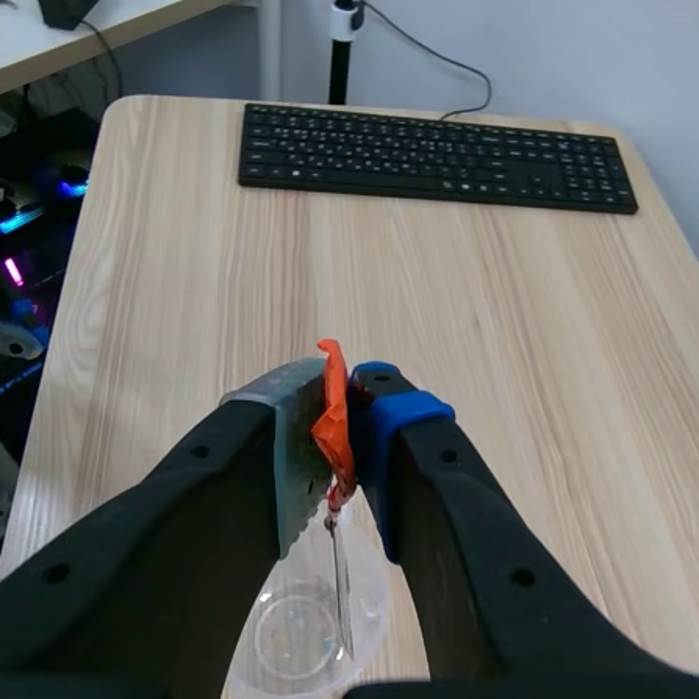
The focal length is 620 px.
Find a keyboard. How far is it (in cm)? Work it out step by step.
Pixel: (293, 147)
Endpoints: (241, 144), (626, 175)
Size in the image = √((626 - 241)² + (175 - 144)²) = 386 px
True size ≈ 41.1 cm
Distance = focal length × true size / size in the image = 620 × 41.1 / 386 = 66.0 cm
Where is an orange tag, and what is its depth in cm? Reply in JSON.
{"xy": [332, 435], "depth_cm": 11.3}
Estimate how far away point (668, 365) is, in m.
0.542
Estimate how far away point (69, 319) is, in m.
0.474
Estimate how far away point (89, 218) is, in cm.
53.7
